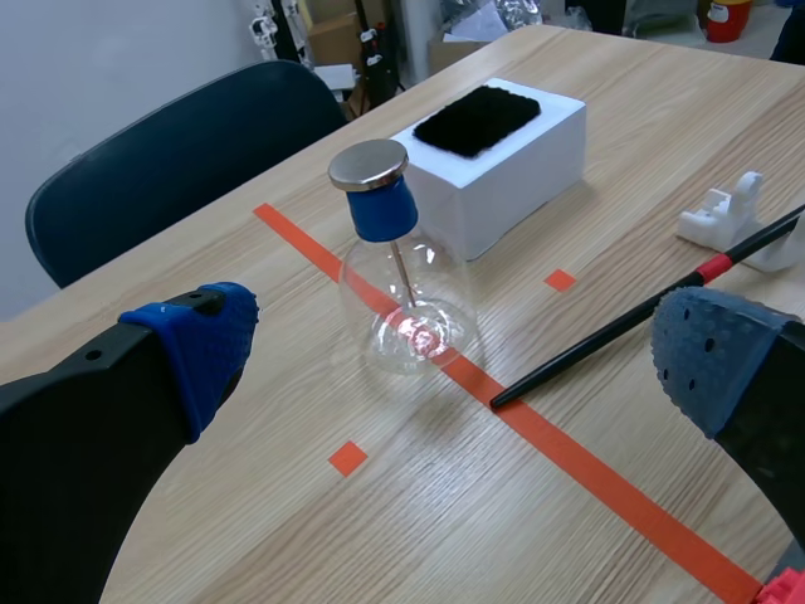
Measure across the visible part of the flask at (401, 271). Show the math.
Real span ≈ 16.2 cm
Edge pixels: (375, 140), (421, 371)
Span in pixels = √((421 − 375)² + (371 − 140)²) = 236 px
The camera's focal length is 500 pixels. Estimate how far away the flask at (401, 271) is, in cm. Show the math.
Depth = focal length × real span ÷ span in pixels = 500 × 16.2 ÷ 236 = 34.3 cm
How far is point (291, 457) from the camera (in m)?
0.34
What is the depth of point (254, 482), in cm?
33.1
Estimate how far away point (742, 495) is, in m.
0.27
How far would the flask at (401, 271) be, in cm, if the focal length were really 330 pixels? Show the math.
Depth = focal length × real span ÷ span in pixels = 330 × 16.2 ÷ 236 = 22.7 cm
